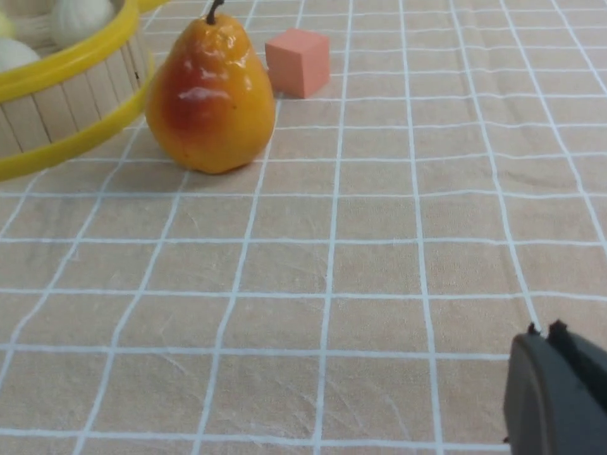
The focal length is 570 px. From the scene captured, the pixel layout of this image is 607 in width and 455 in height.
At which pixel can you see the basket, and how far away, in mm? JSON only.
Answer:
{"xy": [15, 114], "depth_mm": 360}

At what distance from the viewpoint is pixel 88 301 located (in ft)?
0.963

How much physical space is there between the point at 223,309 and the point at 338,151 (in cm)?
14.1

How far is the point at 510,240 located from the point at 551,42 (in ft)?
0.775

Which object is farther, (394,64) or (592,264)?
(394,64)

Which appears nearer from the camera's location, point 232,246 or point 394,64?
point 232,246

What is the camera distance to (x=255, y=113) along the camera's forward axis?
0.338 m

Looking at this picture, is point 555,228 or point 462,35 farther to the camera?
point 462,35

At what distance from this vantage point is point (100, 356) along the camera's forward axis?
26.8 cm

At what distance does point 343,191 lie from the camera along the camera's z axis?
0.341m

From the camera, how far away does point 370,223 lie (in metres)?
0.319

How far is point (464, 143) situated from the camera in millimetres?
365

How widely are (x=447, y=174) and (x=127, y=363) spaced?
20.9 cm

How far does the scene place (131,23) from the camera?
1.319 feet

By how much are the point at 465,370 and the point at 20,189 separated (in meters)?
0.291

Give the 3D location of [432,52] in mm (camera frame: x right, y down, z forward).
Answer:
(103, -140, 460)

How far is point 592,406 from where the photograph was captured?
0.279 ft

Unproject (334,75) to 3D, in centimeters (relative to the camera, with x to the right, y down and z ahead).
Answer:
(2.4, -11.8, 44.9)
